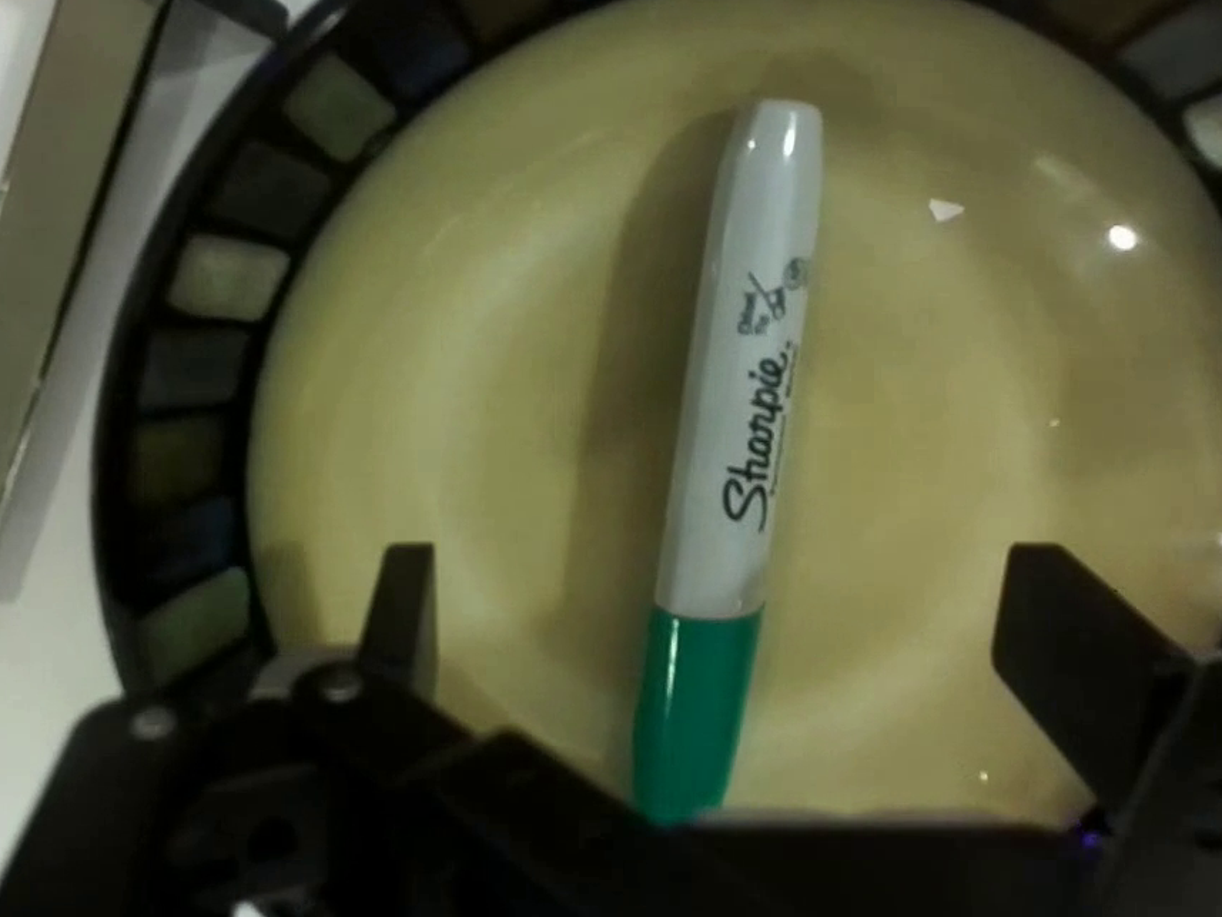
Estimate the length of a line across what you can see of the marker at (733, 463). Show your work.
Real size ≈ 1.7 cm
Edges: (673, 454), (778, 470)
Size in pixels = √((778 − 673)² + (470 − 454)²) = 106 px
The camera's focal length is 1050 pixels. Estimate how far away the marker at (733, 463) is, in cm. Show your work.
Depth = focal length × real size / size in pixels = 1050 × 1.7 / 106 = 16.8 cm
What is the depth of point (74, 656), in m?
0.211
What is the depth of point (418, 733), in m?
0.104
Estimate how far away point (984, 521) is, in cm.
19.5
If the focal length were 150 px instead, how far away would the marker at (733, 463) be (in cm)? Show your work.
Depth = focal length × real size / size in pixels = 150 × 1.7 / 106 = 2.4 cm
